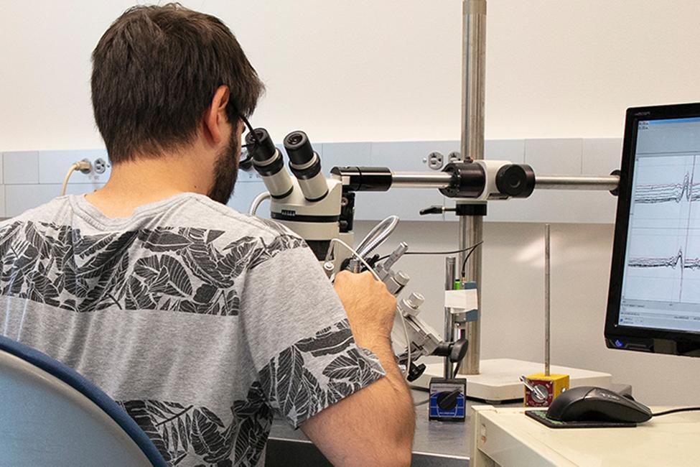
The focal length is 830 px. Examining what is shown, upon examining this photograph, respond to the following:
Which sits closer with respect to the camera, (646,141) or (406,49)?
(646,141)

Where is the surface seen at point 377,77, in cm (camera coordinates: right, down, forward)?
(7, -41, 220)

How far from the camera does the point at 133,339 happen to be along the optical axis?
3.10 ft

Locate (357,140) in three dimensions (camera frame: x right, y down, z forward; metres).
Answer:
(0.02, -0.25, 2.22)

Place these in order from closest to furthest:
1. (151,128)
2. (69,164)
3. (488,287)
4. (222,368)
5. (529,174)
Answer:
(222,368) → (151,128) → (529,174) → (488,287) → (69,164)

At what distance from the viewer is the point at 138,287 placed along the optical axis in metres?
0.96

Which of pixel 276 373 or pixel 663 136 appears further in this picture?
pixel 663 136

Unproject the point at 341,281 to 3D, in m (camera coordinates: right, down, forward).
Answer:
(-0.01, 0.07, 1.20)

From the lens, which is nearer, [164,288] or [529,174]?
[164,288]

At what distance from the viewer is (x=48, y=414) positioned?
1.88 ft

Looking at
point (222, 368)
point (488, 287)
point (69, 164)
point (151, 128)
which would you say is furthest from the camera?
point (69, 164)

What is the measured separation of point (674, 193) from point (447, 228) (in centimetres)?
97

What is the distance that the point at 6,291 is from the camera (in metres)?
1.02

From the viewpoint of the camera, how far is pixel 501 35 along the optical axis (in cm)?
204

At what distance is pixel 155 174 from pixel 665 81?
1.28 meters

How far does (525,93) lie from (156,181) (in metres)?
1.18

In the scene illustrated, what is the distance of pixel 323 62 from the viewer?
2270 mm

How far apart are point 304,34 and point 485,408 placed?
1.46 meters

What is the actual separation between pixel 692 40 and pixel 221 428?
56.5 inches

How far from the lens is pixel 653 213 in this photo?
3.97 feet

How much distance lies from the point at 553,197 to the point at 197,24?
1.08 meters

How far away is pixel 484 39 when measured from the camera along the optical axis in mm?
1713

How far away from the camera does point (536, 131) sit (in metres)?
2.00
